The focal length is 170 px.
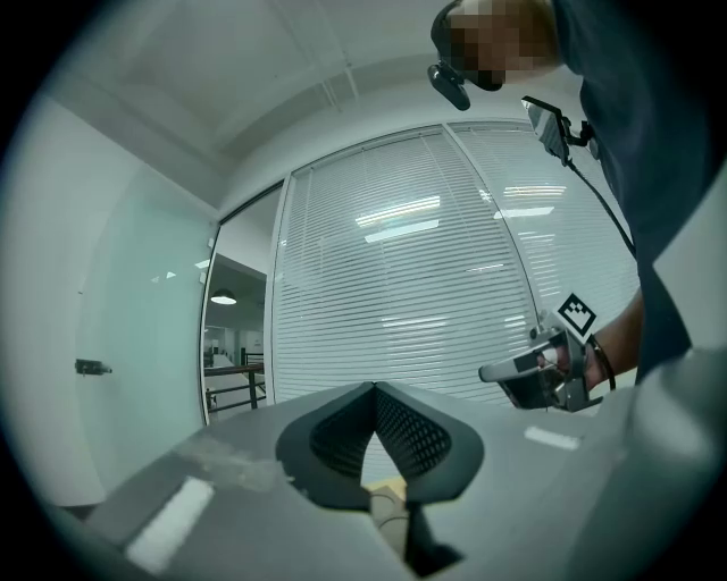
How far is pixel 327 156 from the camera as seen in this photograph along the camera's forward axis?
0.963 m

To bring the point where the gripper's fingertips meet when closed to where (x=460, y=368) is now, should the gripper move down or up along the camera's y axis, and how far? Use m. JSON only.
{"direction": "down", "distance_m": 0.208}

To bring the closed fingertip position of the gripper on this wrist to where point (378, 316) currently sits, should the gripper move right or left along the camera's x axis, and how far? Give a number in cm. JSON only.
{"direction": "right", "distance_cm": 3.9}

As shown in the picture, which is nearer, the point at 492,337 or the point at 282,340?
the point at 492,337

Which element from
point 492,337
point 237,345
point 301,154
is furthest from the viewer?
point 237,345

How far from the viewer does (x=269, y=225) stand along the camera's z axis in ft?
7.211

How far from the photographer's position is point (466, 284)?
0.578 meters

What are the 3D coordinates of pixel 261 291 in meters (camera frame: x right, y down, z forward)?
(-2.114, -0.025, 3.146)

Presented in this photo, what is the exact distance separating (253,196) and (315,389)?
146.9 cm

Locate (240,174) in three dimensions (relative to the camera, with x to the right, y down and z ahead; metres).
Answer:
(-1.378, -1.295, 1.396)

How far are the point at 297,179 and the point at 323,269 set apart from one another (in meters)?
0.801

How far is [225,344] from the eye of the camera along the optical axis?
338.9 centimetres

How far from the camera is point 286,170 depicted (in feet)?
3.434

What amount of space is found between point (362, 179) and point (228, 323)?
4.364m

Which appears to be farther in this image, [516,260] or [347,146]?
[347,146]

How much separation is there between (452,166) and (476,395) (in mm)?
1032

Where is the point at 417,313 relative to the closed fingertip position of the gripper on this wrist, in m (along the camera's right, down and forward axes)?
(0.178, 0.025, 0.498)

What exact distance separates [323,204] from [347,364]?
0.828m

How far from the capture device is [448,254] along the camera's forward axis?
623 millimetres

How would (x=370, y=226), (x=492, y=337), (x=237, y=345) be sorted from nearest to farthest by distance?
(x=492, y=337)
(x=370, y=226)
(x=237, y=345)

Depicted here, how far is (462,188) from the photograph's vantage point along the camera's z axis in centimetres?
66.4

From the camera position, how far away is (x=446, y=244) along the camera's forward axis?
2.076 ft

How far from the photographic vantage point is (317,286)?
753mm

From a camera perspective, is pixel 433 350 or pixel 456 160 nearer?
pixel 433 350

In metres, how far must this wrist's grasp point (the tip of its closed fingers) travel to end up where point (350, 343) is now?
0.564

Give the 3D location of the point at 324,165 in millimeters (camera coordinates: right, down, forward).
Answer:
(-287, -870, 992)

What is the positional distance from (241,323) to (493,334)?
4640 mm
